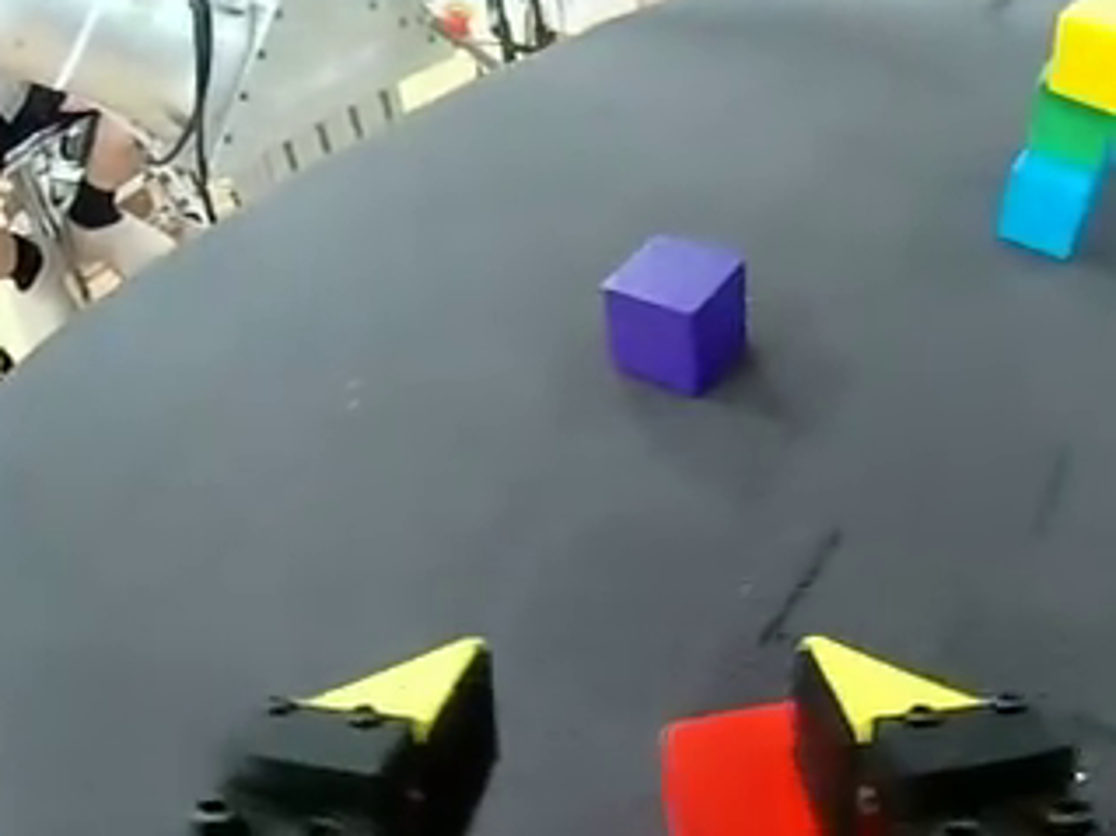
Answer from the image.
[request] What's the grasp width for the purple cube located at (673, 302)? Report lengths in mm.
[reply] Maybe 38 mm.
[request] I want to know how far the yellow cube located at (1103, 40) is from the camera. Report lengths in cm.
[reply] 19.7 cm or so.
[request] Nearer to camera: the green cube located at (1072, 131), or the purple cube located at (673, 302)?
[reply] The nearer one is the purple cube.
